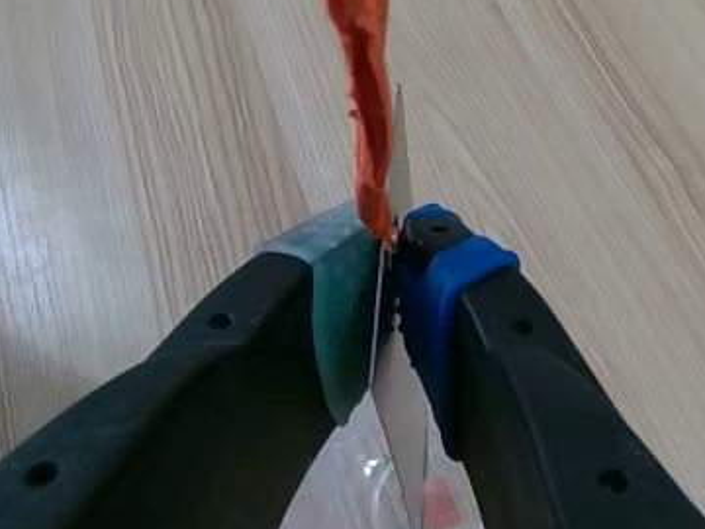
Camera-wise, the surface at (653, 157) or the surface at (680, 522), which is closer?
Answer: The surface at (680, 522) is closer.
Where along the depth axis is the surface at (318, 136), counting from the camera?
Answer: 0.409 m or so.
What depth does the camera see the surface at (157, 175) at?
Answer: Looks like 0.409 m.
in the picture how much farther away the surface at (57, 32) is than the surface at (484, 157)
Answer: Depth difference is 0.070 m.
